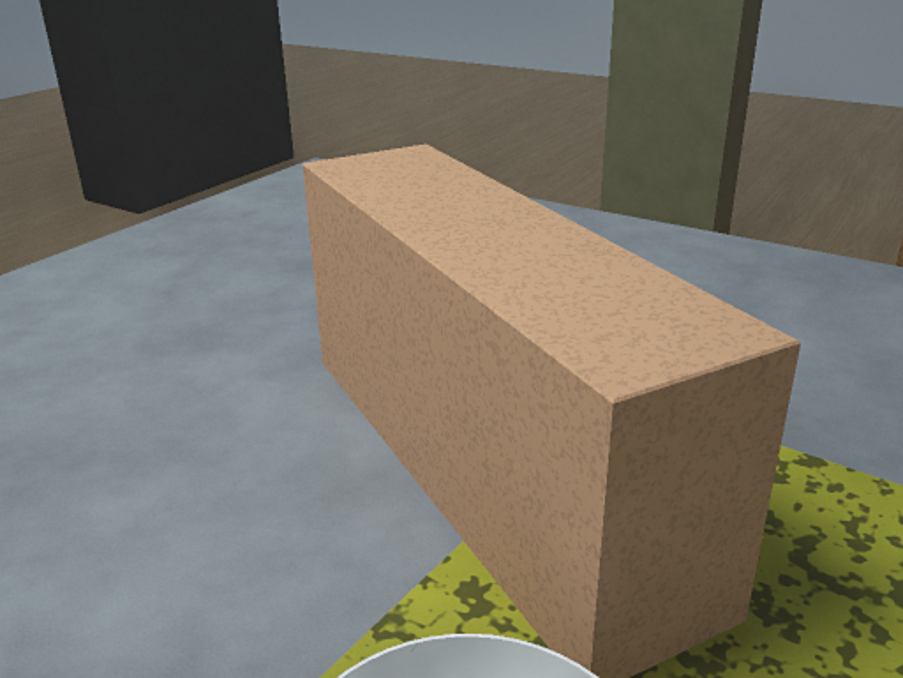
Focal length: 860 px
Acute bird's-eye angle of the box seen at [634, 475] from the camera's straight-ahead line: 27 degrees
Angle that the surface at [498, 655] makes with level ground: 87 degrees
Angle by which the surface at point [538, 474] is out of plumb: 0 degrees
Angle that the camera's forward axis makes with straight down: 62 degrees
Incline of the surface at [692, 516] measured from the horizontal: 90 degrees
